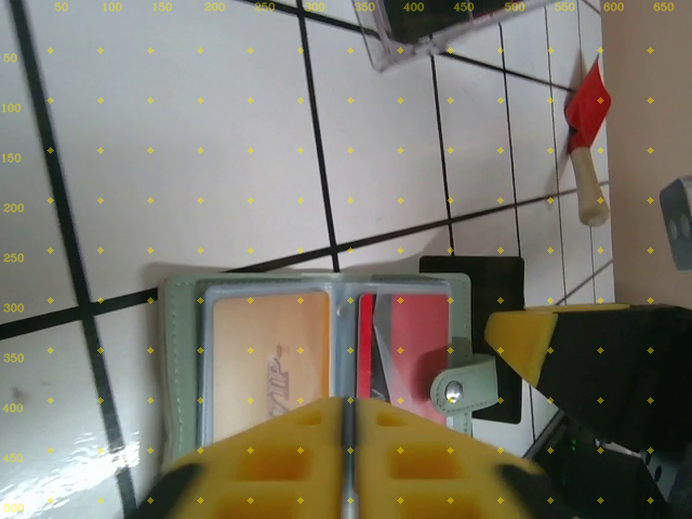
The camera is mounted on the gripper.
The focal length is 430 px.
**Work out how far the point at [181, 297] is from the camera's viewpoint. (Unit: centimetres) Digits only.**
13.8

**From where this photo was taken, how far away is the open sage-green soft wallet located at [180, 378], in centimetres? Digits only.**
13.7

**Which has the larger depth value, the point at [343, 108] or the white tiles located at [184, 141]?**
point at [343, 108]

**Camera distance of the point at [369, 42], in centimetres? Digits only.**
20.5

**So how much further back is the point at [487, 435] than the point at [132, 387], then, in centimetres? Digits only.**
16.7

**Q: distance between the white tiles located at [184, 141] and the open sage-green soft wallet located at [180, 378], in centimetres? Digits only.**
7.8

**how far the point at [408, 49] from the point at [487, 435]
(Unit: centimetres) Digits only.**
25.1

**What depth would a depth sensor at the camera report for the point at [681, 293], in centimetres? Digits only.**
55.2

